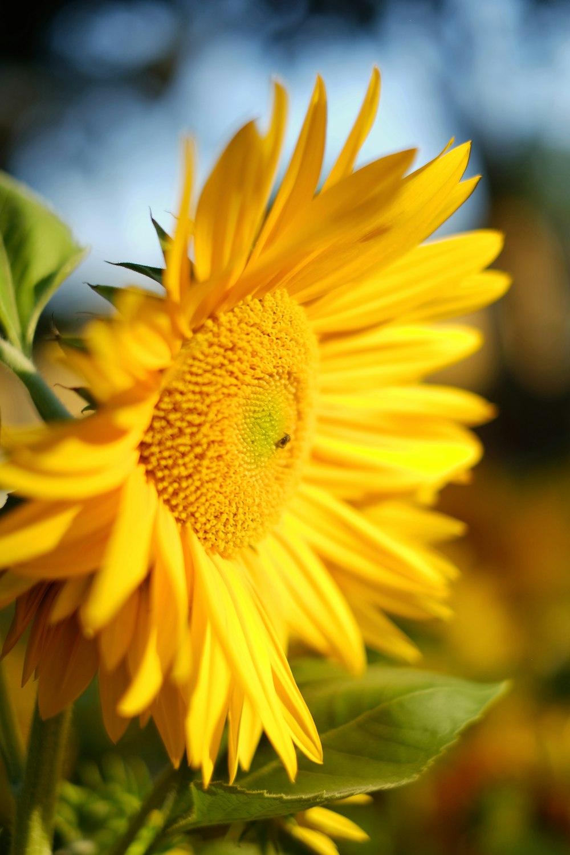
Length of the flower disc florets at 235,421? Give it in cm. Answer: 8.1
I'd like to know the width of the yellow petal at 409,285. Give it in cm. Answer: 2.0
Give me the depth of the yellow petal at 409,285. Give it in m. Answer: 0.404
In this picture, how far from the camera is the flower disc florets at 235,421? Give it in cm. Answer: 38.7
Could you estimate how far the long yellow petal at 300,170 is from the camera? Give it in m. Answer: 0.357
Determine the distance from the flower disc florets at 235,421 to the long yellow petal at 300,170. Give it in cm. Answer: 8.2
